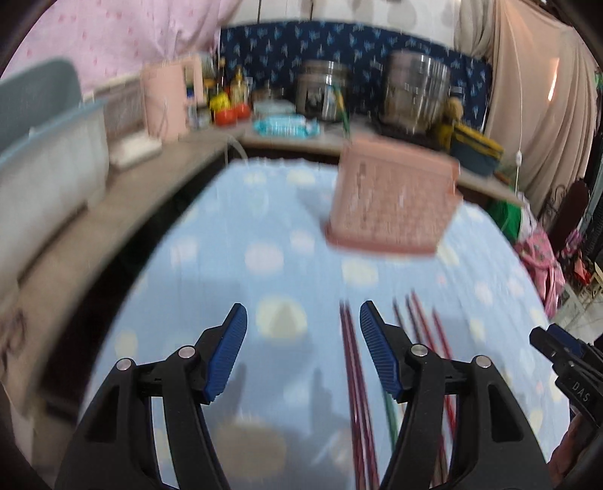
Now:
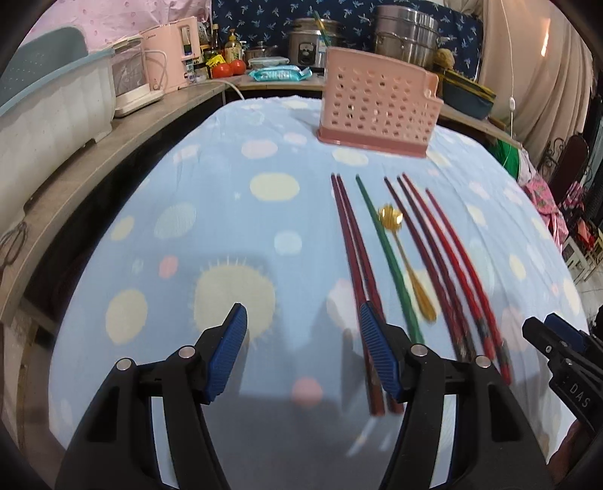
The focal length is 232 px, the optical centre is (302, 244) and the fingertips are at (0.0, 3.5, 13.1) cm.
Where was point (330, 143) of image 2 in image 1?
[339, 248]
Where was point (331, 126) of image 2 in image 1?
[343, 230]
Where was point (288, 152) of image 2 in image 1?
[295, 267]
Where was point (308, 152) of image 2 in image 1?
[316, 265]
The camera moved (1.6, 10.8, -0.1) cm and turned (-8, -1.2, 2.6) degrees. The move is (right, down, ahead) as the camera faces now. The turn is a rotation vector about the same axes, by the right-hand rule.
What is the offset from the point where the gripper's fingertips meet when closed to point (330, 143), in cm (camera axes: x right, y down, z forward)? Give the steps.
Match in image 1: (339, 248)
Lens distortion: too large to triangulate
Depth ≈ 31.3 cm
Right of the camera ≈ 4.1 cm
Down from the camera ≈ -14.8 cm
Offset = (right, down, depth) - fingertips = (4.1, -14.8, 31.3) - (0.0, 3.5, 13.1) = (4.1, -18.3, 18.2) cm
Is that point where the fingertips would close? no
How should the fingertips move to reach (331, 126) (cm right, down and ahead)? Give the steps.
Match in image 1: (343, 230)
Lens distortion: too large to triangulate
Depth ≈ 30.2 cm
Right of the camera ≈ 4.2 cm
Down from the camera ≈ -17.0 cm
Offset = (right, down, depth) - fingertips = (4.2, -17.0, 30.2) - (0.0, 3.5, 13.1) = (4.2, -20.5, 17.1) cm
Is that point where the fingertips would close? no
